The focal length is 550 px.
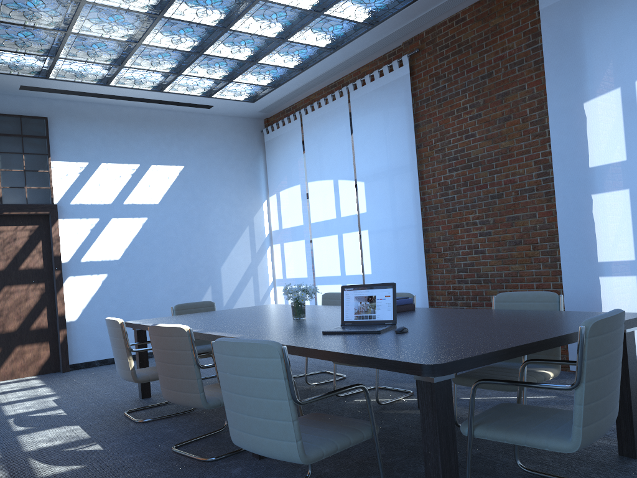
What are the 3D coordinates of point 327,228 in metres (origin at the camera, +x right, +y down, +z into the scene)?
(0.14, -0.50, 8.54)

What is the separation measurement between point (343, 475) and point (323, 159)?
19.7ft

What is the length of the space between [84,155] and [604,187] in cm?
704

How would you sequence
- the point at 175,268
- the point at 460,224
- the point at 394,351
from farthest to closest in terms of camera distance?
the point at 175,268
the point at 460,224
the point at 394,351

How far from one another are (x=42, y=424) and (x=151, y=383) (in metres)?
1.64

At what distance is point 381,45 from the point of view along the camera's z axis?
708 cm

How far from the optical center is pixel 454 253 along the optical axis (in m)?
6.56

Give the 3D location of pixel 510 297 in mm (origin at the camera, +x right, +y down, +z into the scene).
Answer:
(1443, 277, 4145)

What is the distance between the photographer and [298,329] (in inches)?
149

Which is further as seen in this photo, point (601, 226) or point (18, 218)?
point (18, 218)

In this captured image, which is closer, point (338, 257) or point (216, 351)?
point (216, 351)

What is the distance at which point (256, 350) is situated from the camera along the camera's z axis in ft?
8.10

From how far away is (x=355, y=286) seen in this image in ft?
11.9

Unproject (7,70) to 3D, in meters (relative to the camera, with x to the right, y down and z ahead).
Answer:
(-3.92, -2.41, 6.96)

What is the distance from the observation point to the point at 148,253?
879 centimetres

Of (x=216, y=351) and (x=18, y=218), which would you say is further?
(x=18, y=218)

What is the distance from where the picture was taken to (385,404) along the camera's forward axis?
472 centimetres

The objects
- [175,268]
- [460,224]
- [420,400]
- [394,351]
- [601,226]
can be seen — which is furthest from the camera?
[175,268]

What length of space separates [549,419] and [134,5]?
17.6 ft

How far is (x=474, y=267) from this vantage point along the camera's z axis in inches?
249

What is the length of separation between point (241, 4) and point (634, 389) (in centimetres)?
501

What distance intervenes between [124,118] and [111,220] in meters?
1.63

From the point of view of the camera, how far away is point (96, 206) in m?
8.39
